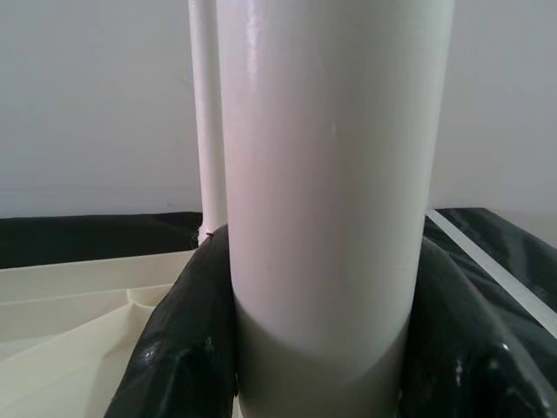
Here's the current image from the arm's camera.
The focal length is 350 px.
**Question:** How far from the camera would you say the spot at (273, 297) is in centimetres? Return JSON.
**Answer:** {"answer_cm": 6.0}

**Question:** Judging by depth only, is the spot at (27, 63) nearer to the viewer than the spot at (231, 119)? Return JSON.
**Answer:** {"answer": false}

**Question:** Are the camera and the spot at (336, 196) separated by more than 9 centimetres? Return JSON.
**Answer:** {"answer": false}

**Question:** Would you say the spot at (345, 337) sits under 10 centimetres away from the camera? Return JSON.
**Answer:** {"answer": true}

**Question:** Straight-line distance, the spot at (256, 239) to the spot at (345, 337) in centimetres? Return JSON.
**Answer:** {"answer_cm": 2.2}

